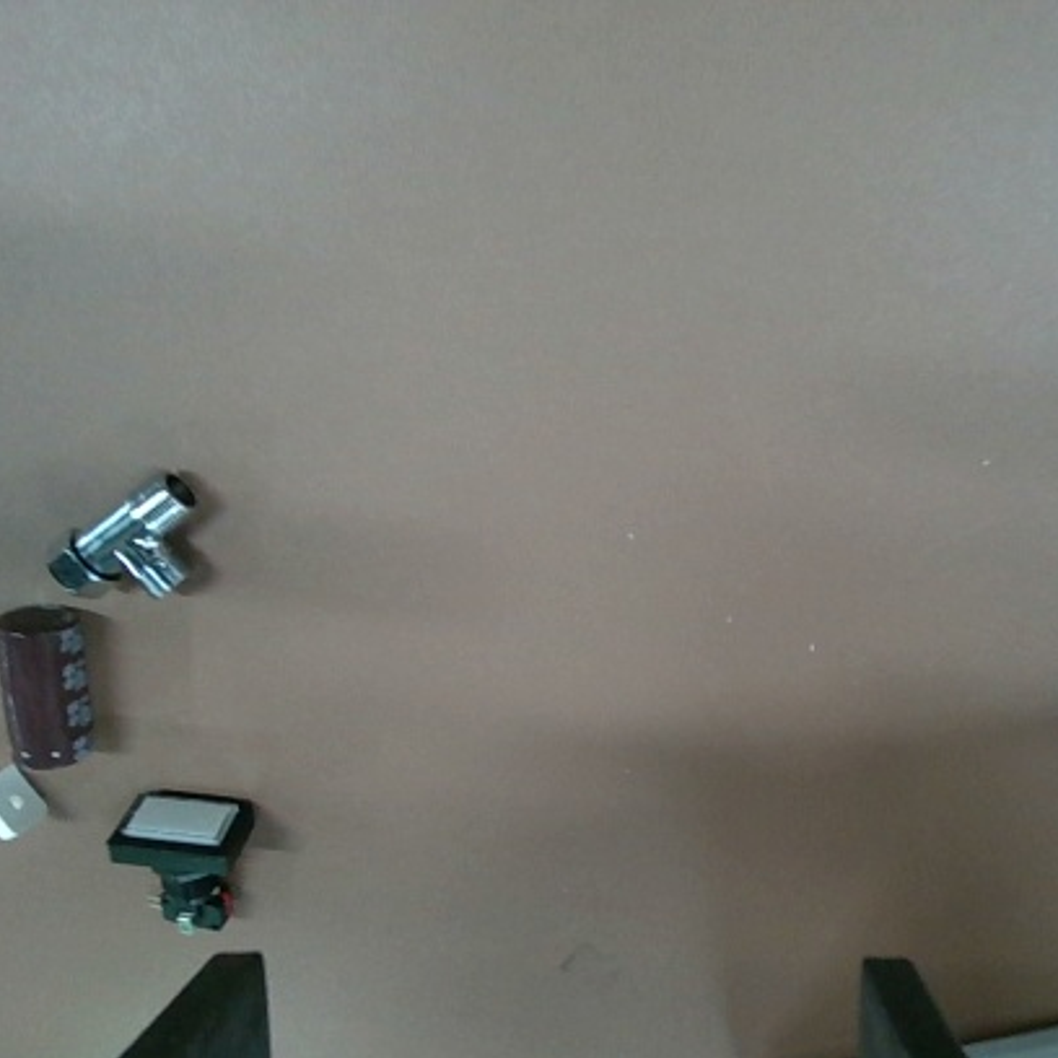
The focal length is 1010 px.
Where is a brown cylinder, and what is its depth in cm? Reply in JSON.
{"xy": [37, 636], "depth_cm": 38.4}
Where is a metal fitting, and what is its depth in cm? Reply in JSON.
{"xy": [125, 545], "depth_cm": 37.3}
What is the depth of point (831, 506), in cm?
38.0
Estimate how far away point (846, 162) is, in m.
0.336
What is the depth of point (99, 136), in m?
0.339
